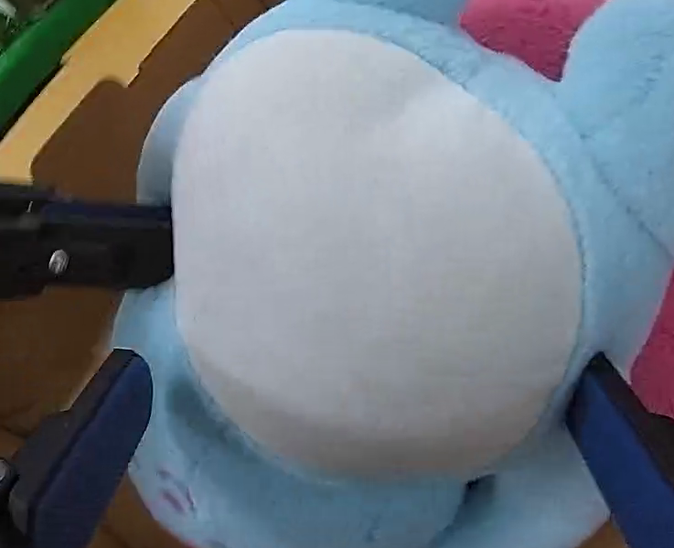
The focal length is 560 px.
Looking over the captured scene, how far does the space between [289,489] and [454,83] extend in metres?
0.10

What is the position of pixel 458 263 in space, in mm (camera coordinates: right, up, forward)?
(22, 2, 101)

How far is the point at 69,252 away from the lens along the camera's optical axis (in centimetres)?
14.8

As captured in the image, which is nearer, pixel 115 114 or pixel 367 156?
pixel 367 156

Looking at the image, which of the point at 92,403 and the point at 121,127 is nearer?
the point at 92,403

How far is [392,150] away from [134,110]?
0.800 feet

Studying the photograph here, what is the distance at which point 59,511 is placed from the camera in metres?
0.08

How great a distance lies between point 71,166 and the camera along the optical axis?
0.912ft

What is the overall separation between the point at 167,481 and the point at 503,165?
0.12 meters

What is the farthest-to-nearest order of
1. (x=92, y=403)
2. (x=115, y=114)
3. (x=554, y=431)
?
1. (x=115, y=114)
2. (x=554, y=431)
3. (x=92, y=403)

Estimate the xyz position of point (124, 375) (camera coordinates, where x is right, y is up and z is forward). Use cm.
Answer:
(-4.3, -2.2, 10.9)

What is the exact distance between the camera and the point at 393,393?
0.355ft

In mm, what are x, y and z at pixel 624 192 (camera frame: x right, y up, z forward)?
(57, 15, 100)

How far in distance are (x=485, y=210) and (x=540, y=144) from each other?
17 mm

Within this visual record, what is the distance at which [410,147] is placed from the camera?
0.333 ft

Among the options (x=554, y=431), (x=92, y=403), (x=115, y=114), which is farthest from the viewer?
(x=115, y=114)

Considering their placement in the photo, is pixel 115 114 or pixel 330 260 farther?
pixel 115 114

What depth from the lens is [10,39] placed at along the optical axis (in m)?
1.05

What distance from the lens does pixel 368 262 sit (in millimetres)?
103

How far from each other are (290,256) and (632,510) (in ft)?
0.26

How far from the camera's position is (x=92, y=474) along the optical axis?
90 millimetres

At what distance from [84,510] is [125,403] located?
27 mm

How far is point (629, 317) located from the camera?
0.363ft
